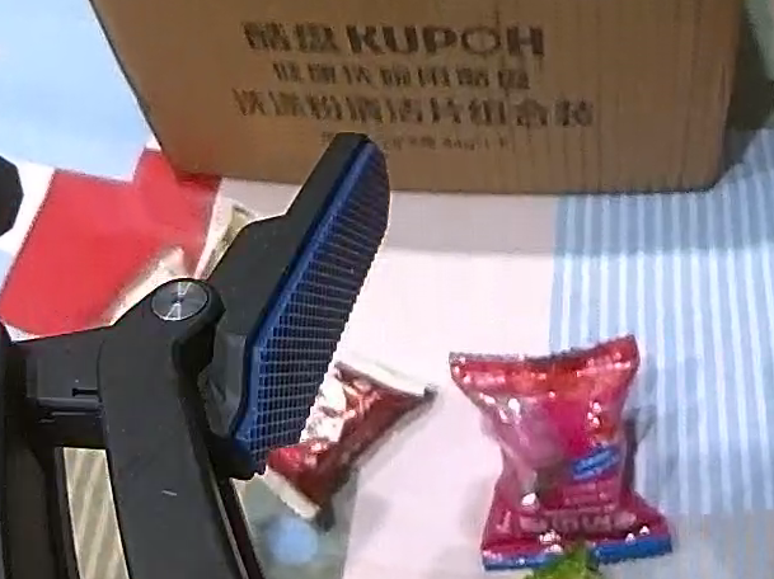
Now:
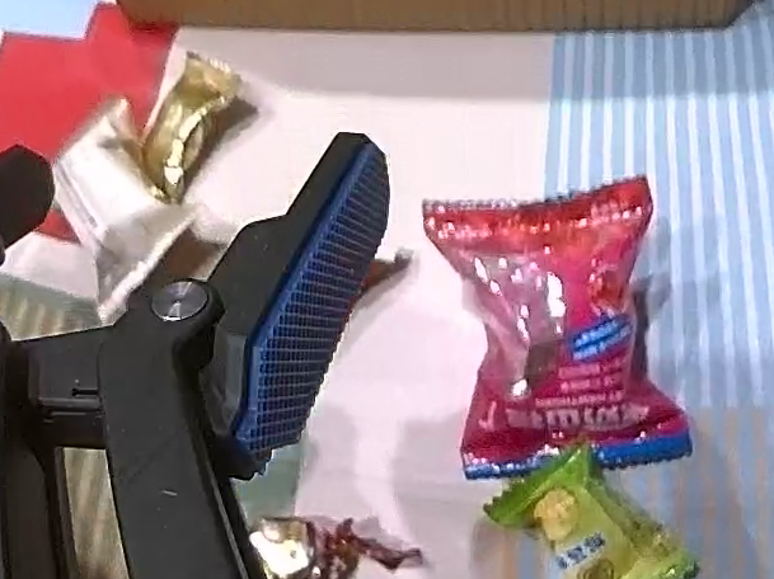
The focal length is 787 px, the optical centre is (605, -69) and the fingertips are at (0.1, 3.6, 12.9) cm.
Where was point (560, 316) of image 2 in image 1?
[562, 445]
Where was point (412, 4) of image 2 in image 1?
[433, 172]
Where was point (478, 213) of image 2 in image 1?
[495, 364]
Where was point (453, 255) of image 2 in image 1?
[474, 396]
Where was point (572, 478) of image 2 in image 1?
[573, 570]
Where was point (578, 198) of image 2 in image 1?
[578, 354]
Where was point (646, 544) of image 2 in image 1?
out of view
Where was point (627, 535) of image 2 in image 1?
out of view
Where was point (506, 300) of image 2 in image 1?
[519, 430]
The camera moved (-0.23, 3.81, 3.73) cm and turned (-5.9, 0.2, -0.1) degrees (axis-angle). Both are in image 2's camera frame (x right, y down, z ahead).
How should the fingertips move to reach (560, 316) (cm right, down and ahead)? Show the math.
In image 1: (562, 445)
Lens distortion: too large to triangulate
Depth ≈ 16.8 cm
Right of the camera ≈ -1.1 cm
Down from the camera ≈ 9.0 cm
From the fingertips = (right, down, depth) - fingertips = (-1.1, 9.0, 16.8) - (0.1, 3.6, 12.9) = (-1.2, 5.4, 3.9) cm
Between the fingers? no
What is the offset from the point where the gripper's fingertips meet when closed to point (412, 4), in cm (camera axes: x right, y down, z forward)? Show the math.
In image 1: (433, 172)
Lens distortion: too large to triangulate
Depth ≈ 25.9 cm
Right of the camera ≈ -6.5 cm
Down from the camera ≈ 2.5 cm
From the fingertips = (right, down, depth) - fingertips = (-6.5, 2.5, 25.9) - (0.1, 3.6, 12.9) = (-6.6, -1.1, 13.0) cm
Between the fingers? no
